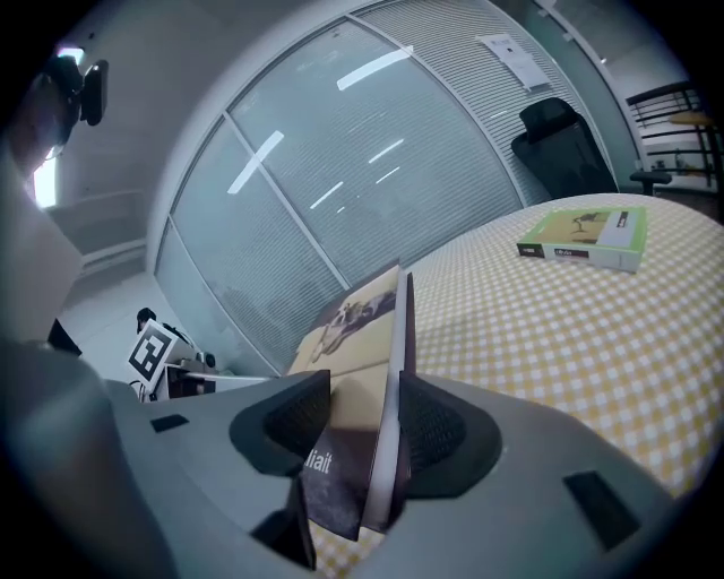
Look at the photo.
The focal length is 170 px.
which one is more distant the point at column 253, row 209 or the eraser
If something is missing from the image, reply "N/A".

N/A

distance camera the point at column 347, row 253
Measure in cm.

92.4 cm from the camera.

Distance of the brown book from the lens? Measure in cm. If something is missing from the image, reply "N/A".

Close to 13.2 cm.

Does the point at column 326, row 249 sit beyond the 160 cm mark from the camera?

no

